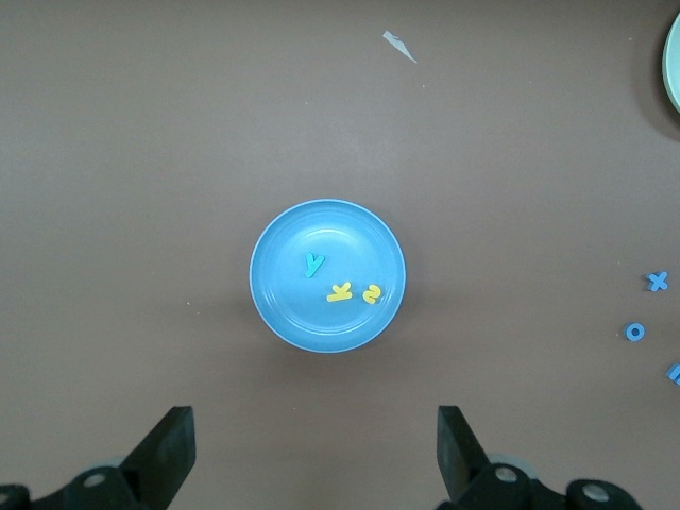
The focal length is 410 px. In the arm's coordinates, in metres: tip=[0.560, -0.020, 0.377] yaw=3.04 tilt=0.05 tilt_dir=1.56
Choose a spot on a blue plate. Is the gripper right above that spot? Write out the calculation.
Blue plate: at (326, 262)
Where the gripper would land: (334, 267)
Error right in the image ≈ -0.010 m
Error up in the image ≈ 0.006 m
Image right, in the arm's axes = (cos(yaw), sin(yaw)) = (cos(3.04), sin(3.04)) = (-0.995, 0.101)
Image up, in the arm's axes = (-sin(yaw), cos(yaw)) = (-0.101, -0.995)
Move = error right × image right + error up × image up = -0.010 × (-0.995, 0.101) + 0.006 × (-0.101, -0.995) = (0.009, -0.007) m
Target = tip + move = (0.560, -0.020) + (0.009, -0.007) = (0.569, -0.027) m
Distance to move = √(0.009² + (-0.007)²) = 0.011 m
Lined up (within 0.02 m)? 0.011 < 0.02, so yes
